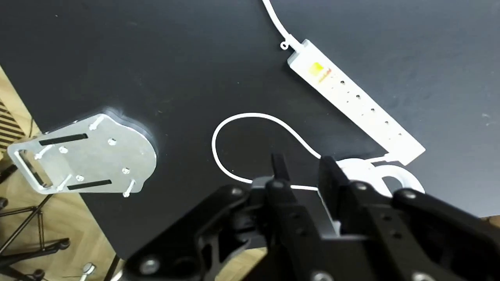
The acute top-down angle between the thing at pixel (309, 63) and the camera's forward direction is 46 deg.
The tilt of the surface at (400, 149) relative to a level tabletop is 3 deg.
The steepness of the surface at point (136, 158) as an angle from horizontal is 1 deg.
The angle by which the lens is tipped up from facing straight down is 30 deg.
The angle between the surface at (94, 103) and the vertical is 90 deg.
